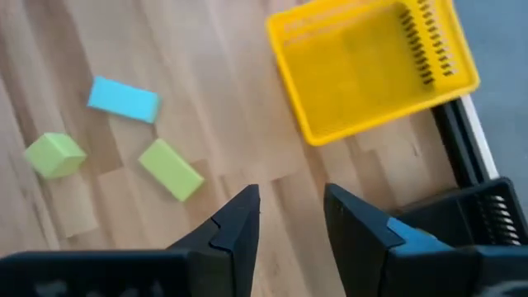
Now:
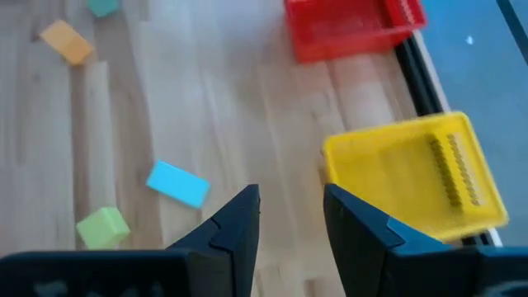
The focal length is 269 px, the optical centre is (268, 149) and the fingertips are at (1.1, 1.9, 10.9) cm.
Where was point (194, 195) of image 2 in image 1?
[144, 110]
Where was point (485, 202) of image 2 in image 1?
[458, 71]
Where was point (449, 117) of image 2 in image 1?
out of view
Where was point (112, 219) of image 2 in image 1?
[59, 143]
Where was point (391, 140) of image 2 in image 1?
[352, 16]
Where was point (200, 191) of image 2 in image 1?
[150, 105]
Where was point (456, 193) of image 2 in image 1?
[428, 69]
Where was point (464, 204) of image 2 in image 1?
[437, 78]
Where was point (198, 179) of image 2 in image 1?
[145, 93]
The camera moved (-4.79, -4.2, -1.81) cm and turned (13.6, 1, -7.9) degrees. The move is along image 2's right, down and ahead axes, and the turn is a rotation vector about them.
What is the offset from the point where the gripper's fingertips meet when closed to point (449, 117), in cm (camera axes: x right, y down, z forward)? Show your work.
In image 1: out of view, so can't triangulate
Depth ~ 26.7 cm
Right of the camera = (x - centre x) * depth / focal length = (449 - 268) * 26.7 / 269 = 18.0 cm
Down from the camera = (y - centre y) * depth / focal length = (117 - 149) * 26.7 / 269 = -3.2 cm
From the fingertips = (right, down, depth) - fingertips = (18.0, -3.2, 26.7) - (1.1, 1.9, 10.9) = (16.9, -5.1, 15.8) cm
Would the fingertips close on that exact spot? no
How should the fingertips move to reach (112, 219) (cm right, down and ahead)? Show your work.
In image 1: (59, 143)
Lens distortion: small
With the camera's turn undone = (59, 143) rotated by (-13.6, -1, 7.9) degrees = (48, 178)
Disparity in x = 48 - 112 = -64 px
Pixels from centre = 48 - 268 = -220 px
Depth = (focal length * move right - pixels from centre * move ahead) / disparity = (269 * (-4.79) - (-220) * (-1.81)) / (-64) = (-1288.51 - 398.2) / (-64) = -1686.71 / (-64) = 26.4 cm
Right of the camera ~ -15.5 cm
Down from the camera ~ 6.9 cm
From the fingertips = (right, down, depth) - fingertips = (-15.5, 6.9, 26.4) - (1.1, 1.9, 10.9) = (-16.6, 5.0, 15.5) cm
Would the fingertips close on that exact spot? no
